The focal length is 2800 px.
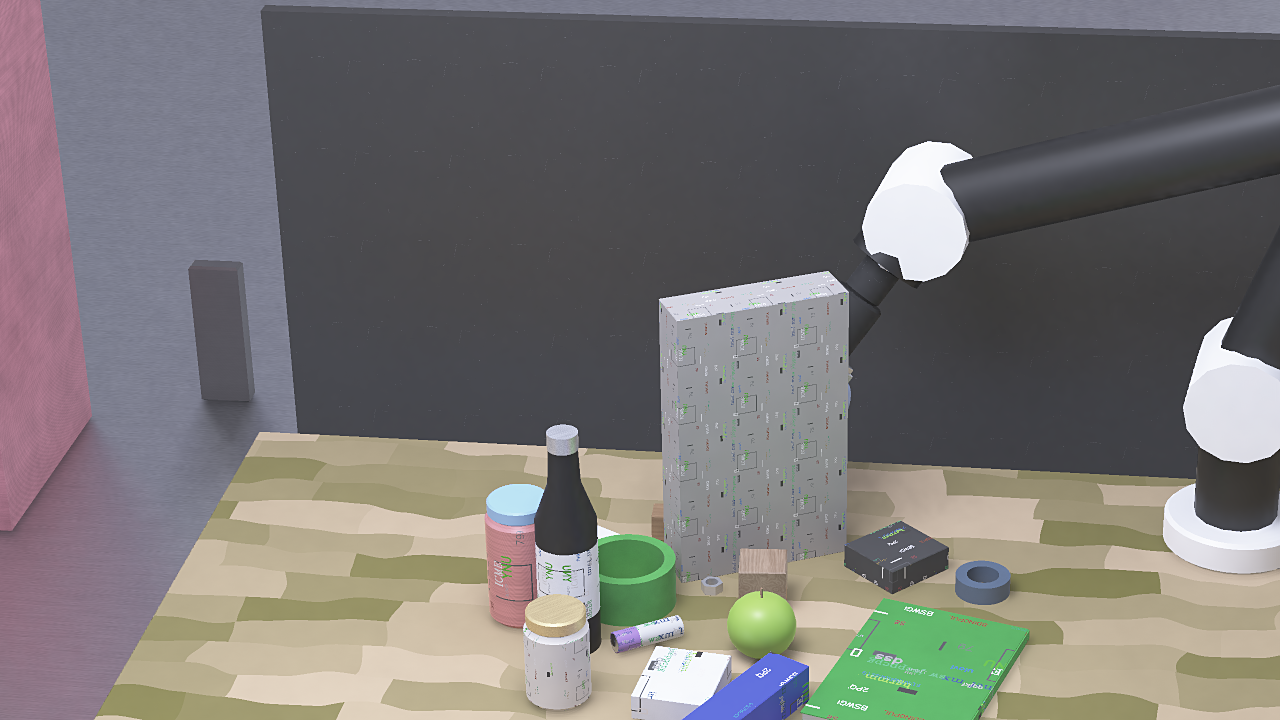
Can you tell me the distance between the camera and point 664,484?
2813mm

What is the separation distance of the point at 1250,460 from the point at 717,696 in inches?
23.71

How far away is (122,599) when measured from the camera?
4.01 m

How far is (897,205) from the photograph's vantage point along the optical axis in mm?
2838

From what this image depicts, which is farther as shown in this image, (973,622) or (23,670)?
(23,670)

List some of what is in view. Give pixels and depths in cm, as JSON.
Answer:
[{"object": "battery", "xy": [647, 634], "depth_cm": 269.7}]

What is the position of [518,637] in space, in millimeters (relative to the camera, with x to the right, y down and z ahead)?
(-119, 271, 2728)

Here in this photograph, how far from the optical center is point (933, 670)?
8.650ft

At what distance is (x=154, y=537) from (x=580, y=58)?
4.645 ft

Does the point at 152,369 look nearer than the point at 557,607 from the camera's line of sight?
No

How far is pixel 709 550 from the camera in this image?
9.205 feet

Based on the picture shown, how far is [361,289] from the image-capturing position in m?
3.23

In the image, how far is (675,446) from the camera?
9.035 feet

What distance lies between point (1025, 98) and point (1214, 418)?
17.91 inches

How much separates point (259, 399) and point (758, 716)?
7.087 feet

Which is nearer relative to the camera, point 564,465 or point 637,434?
point 564,465

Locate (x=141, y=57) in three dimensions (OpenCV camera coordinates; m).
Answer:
(-1.075, -0.652, 6.029)

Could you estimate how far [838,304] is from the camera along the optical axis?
2.73 meters
